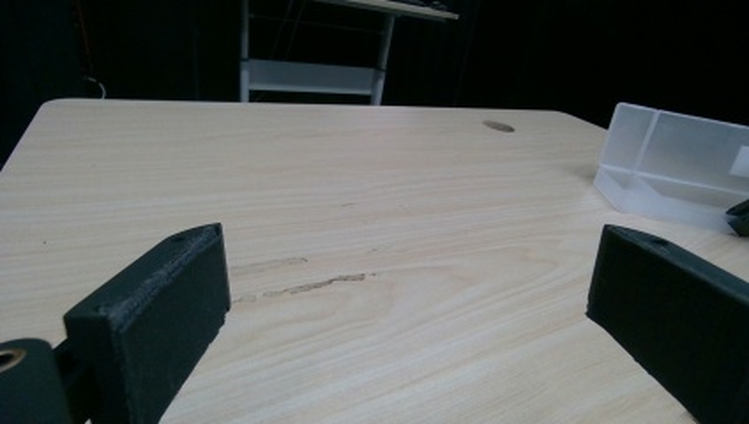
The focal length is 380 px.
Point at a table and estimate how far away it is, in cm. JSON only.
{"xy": [407, 292], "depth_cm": 23.0}
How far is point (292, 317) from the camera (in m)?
0.20
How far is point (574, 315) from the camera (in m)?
0.24
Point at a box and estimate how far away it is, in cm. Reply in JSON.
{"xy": [670, 163], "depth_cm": 39.7}
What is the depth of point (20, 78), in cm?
99.4
